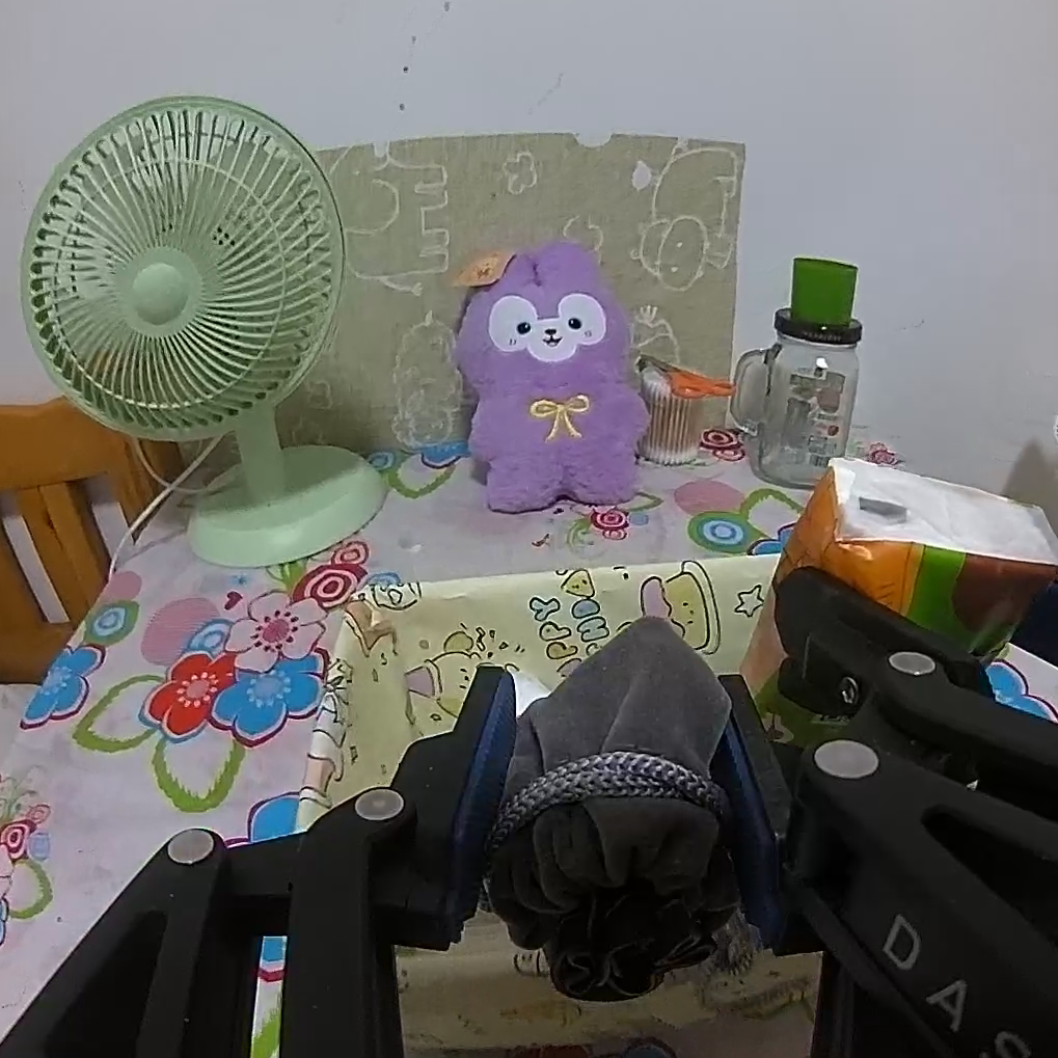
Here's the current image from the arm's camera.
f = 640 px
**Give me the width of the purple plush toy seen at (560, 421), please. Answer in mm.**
119

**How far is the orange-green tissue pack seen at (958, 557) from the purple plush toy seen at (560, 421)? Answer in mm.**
383

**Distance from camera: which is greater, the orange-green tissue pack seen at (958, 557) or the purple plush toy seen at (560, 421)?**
purple plush toy

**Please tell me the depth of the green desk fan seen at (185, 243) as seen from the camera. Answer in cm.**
27.1

